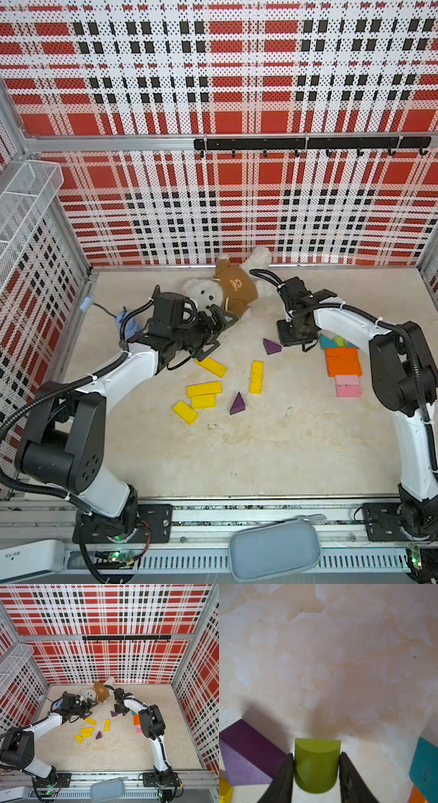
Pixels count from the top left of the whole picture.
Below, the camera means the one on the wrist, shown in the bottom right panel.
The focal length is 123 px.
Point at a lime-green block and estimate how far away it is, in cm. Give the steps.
Pixel: (315, 766)
Endpoints: (295, 765), (337, 767)
Span in pixels = √((337 - 295)² + (767 - 765)²) = 42 px
Actual span ≈ 3.1 cm
Distance from the camera = focal length · actual span / span in pixels = 123 · 3.1 / 42 = 9.1 cm
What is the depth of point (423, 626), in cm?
10.2
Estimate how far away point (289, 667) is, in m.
0.111
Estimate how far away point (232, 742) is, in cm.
9.9
